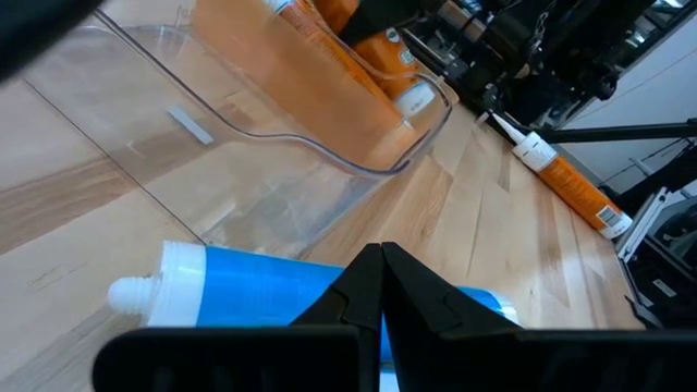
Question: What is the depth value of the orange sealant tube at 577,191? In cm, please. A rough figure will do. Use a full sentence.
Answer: The orange sealant tube at 577,191 lies at roughly 62 centimeters from the camera.

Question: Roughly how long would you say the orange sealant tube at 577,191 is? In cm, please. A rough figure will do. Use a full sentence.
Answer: The maximum extent of the orange sealant tube at 577,191 is roughly 30 centimeters.

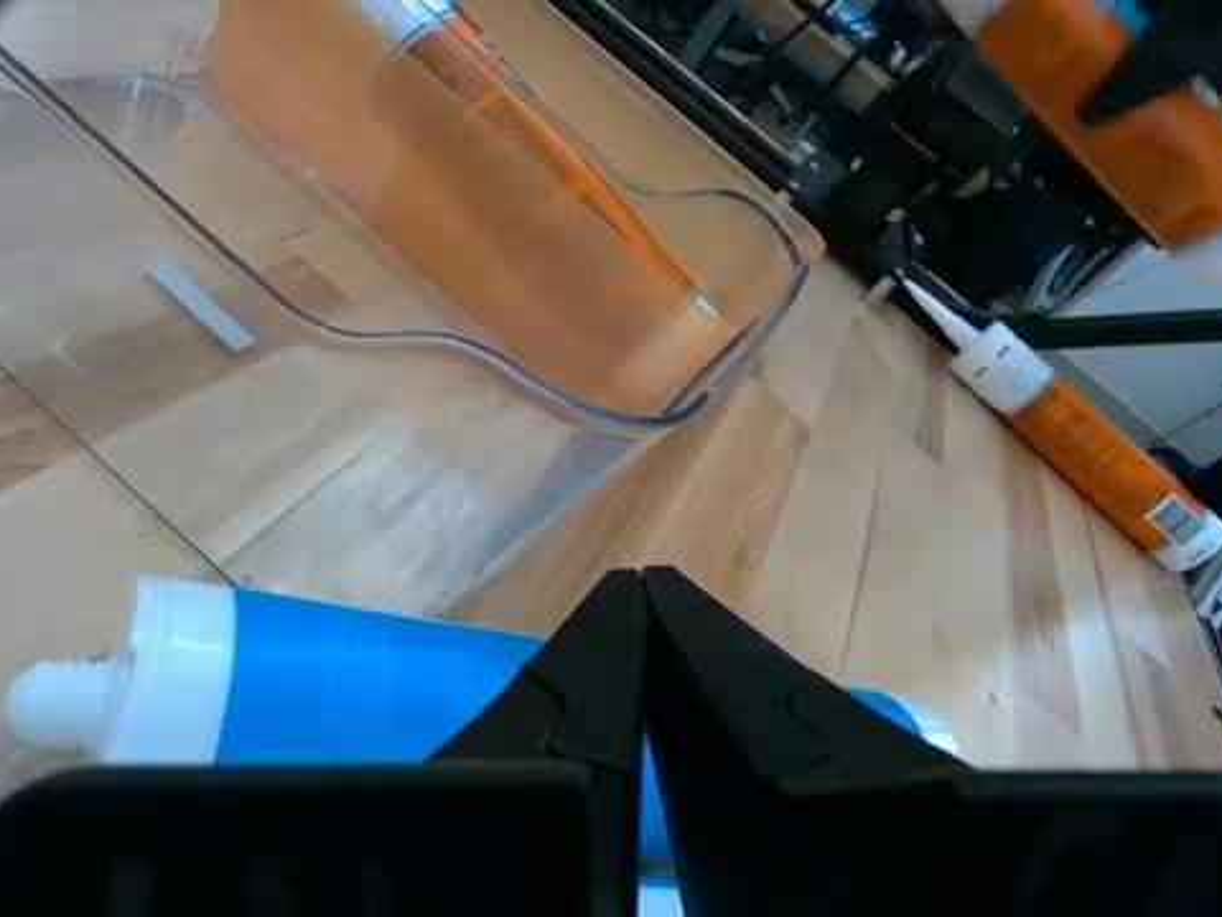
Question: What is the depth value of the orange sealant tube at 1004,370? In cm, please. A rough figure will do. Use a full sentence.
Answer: The orange sealant tube at 1004,370 lies at roughly 63 centimeters from the camera.

